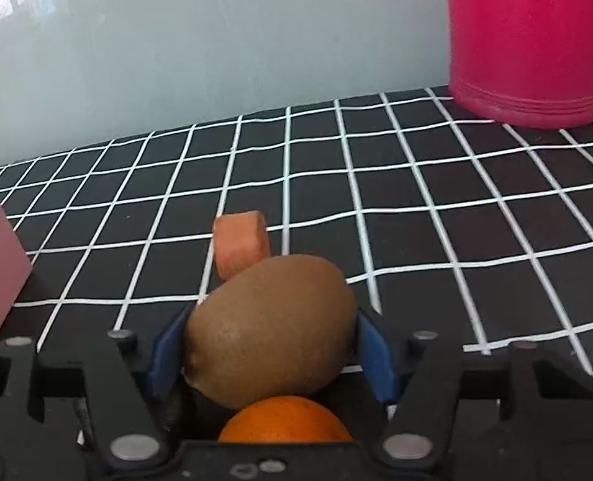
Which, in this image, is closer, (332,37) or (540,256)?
(540,256)

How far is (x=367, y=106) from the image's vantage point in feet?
1.150

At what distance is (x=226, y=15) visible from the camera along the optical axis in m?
0.352

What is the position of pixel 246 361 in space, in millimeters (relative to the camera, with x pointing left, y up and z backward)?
(12, -31, -114)

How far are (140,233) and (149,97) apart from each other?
189mm

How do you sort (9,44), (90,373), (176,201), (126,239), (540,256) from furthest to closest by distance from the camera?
(9,44), (176,201), (126,239), (540,256), (90,373)

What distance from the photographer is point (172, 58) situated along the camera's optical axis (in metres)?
0.373

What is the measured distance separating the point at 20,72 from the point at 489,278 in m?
0.435

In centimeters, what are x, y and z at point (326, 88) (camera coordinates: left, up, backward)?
(-2.8, 13.3, -39.2)

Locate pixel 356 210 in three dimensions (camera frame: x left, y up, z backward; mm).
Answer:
(-32, 16, -244)

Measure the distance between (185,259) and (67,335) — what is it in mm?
73

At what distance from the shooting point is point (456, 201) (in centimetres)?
23.8

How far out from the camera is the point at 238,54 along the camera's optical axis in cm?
37.3

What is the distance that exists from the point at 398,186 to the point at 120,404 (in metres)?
0.217

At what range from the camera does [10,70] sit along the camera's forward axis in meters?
0.369

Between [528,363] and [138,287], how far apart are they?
188 mm

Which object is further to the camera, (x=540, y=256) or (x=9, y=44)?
(x=9, y=44)

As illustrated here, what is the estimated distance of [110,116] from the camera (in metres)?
0.403

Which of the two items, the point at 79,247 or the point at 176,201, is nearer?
the point at 79,247

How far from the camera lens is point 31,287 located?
0.231 meters

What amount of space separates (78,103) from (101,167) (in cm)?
10.4

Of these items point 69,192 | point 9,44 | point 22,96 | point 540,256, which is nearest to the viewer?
point 540,256

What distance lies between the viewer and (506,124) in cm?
29.7
